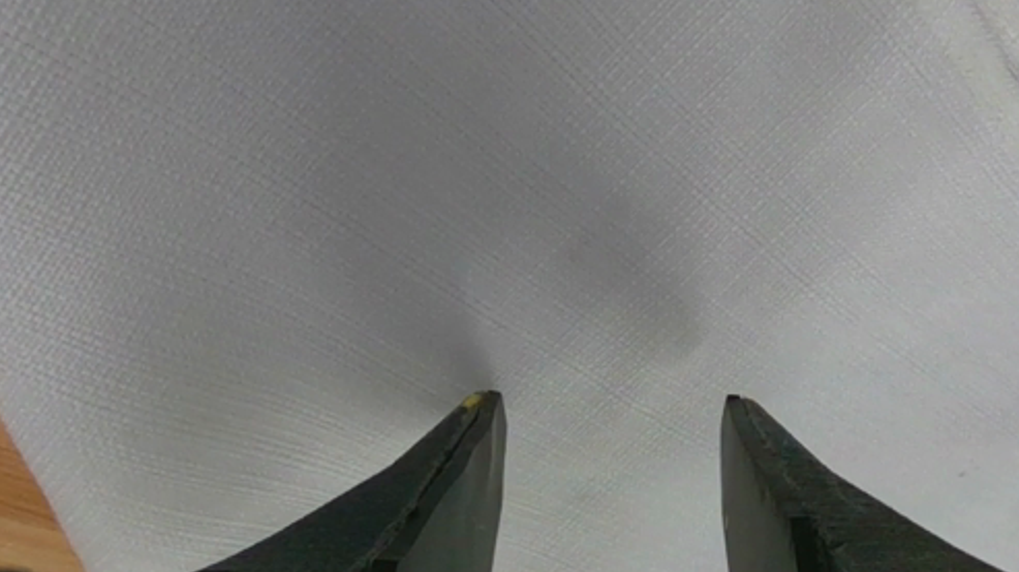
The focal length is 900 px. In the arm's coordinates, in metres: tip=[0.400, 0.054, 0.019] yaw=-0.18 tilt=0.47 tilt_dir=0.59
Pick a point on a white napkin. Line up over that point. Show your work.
White napkin: at (385, 108)
Spot straight below the gripper: (589, 375)
Offset right in the picture ≈ -0.029 m
Offset up in the picture ≈ 0.053 m
Picture right, in the arm's axes = (cos(yaw), sin(yaw)) = (cos(-0.18), sin(-0.18)) = (0.984, -0.179)
Picture up, in the arm's axes = (-sin(yaw), cos(yaw)) = (0.179, 0.984)
Move = offset right · picture right + offset up · picture up = -0.029 · (0.984, -0.179) + 0.053 · (0.179, 0.984) = (-0.019, 0.057) m
Goal = tip + move = (0.400, 0.054) + (-0.019, 0.057) = (0.381, 0.111) m
Distance to move = √((-0.019)² + 0.057²) = 0.060 m
Lined up before the move (within 0.02 m)? 0.060 ≥ 0.02, so no
